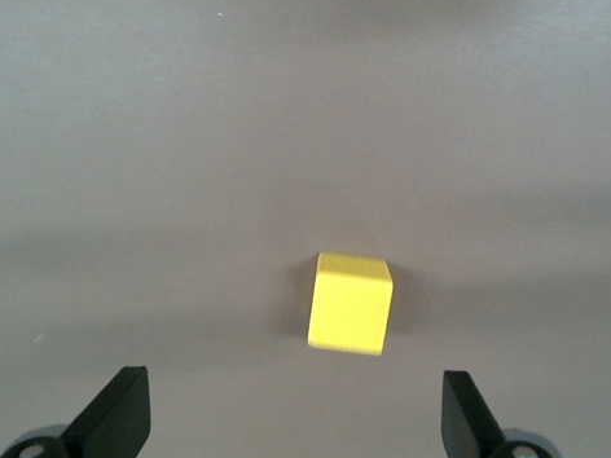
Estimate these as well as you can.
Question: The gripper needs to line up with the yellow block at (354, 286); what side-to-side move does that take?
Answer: 2.5 cm to the right

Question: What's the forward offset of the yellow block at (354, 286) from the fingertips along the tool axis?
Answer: 15.5 cm

